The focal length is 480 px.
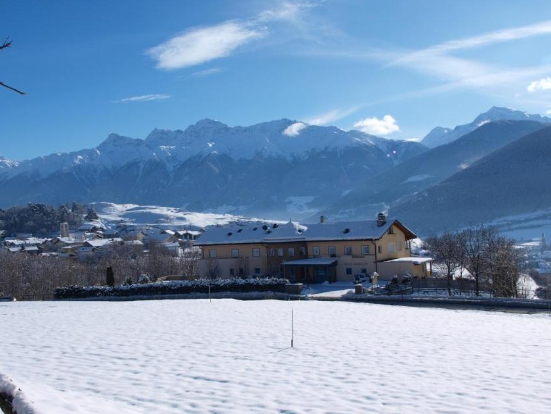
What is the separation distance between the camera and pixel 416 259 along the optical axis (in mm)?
47592

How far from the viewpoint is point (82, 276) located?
183ft

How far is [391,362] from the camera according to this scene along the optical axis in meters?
10.9

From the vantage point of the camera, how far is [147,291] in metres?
33.2

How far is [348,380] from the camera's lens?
9.29m

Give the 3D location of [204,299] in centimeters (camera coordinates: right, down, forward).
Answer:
(-442, 577, 2914)

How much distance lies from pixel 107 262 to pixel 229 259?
19.2 meters

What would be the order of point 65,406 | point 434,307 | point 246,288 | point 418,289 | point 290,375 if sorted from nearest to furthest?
point 65,406
point 290,375
point 434,307
point 246,288
point 418,289

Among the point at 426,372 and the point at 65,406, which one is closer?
the point at 65,406

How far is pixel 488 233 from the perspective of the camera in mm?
49801

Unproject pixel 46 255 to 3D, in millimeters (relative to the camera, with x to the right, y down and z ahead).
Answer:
(-35109, 7503, 71943)

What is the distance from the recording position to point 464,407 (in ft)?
24.3

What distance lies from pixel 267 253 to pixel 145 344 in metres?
37.3

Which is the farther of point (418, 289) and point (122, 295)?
point (418, 289)

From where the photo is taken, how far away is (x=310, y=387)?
873cm

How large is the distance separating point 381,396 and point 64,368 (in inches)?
264

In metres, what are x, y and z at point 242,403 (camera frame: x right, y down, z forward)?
(-0.55, 3.28, 7.73)

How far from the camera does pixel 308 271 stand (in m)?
46.8

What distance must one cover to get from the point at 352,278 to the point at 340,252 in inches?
114

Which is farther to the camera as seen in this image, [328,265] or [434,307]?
[328,265]

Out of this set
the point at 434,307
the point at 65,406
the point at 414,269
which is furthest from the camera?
the point at 414,269

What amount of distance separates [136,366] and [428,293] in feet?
104

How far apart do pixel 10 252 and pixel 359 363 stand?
7391cm
